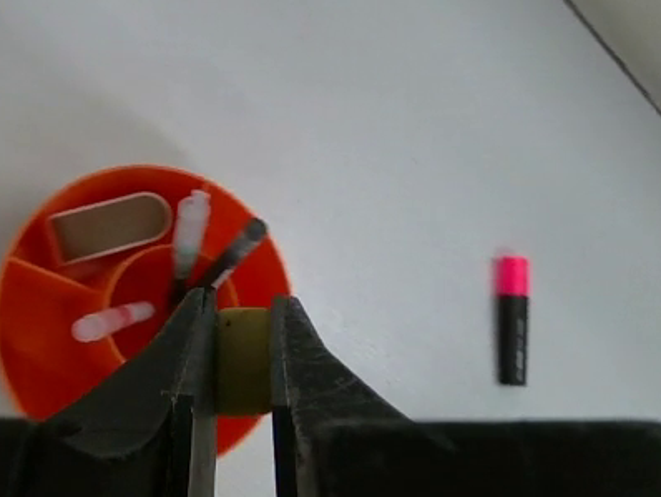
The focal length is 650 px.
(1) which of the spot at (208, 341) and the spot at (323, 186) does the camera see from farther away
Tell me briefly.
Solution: I think the spot at (323, 186).
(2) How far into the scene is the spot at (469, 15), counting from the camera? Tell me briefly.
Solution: The camera is 58.3 cm from the spot at (469, 15).
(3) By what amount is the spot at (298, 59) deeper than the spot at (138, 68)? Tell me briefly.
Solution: 6.6 cm more distance.
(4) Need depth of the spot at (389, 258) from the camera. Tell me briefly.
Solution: Around 49.5 cm.
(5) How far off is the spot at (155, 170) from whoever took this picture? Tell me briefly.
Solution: 31.5 cm or so.
